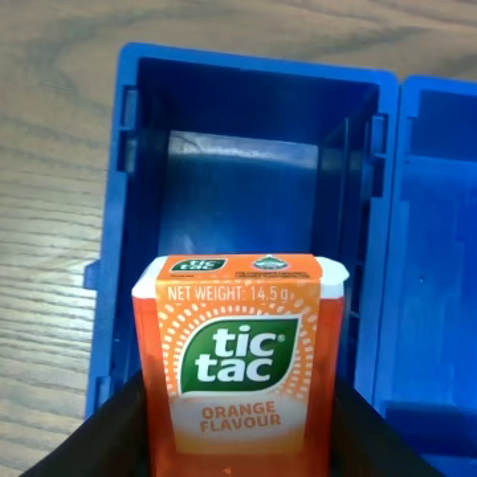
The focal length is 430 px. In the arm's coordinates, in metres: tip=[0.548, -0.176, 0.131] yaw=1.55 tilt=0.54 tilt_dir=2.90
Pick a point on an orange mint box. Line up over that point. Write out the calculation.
Orange mint box: pixel (243, 358)
Where the gripper would land: (231, 398)
Error right in the image ≈ 0.000 m
Error up in the image ≈ 0.013 m
Image right, in the arm's axes = (cos(yaw), sin(yaw)) = (cos(1.55), sin(1.55)) = (0.021, 1.000)
Image up, in the arm's axes = (-sin(yaw), cos(yaw)) = (-1.000, 0.021)
Move = error right × image right + error up × image up = 0.000 × (0.021, 1.000) + 0.013 × (-1.000, 0.021) = (-0.013, 0.000) m
New position = tip + move = (0.548, -0.176) + (-0.013, 0.000) = (0.535, -0.176) m
Distance to move = √((-0.013)² + 0.000²) = 0.013 m
Lined up to begin with (within 0.02 m)? 0.013 < 0.02, so yes
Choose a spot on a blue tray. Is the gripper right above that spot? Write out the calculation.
Blue tray: pixel (253, 62)
Where the gripper would land: (231, 398)
Error right in the image ≈ 0.009 m
Error up in the image ≈ 0.099 m
Image right, in the arm's axes = (cos(yaw), sin(yaw)) = (cos(1.55), sin(1.55)) = (0.021, 1.000)
Image up, in the arm's axes = (-sin(yaw), cos(yaw)) = (-1.000, 0.021)
Move = error right × image right + error up × image up = 0.009 × (0.021, 1.000) + 0.099 × (-1.000, 0.021) = (-0.099, 0.011) m
New position = tip + move = (0.548, -0.176) + (-0.099, 0.011) = (0.449, -0.165) m
Distance to move = √((-0.099)² + 0.011²) = 0.100 m
Lined up (within 0.02 m)? 0.100 ≥ 0.02, so no
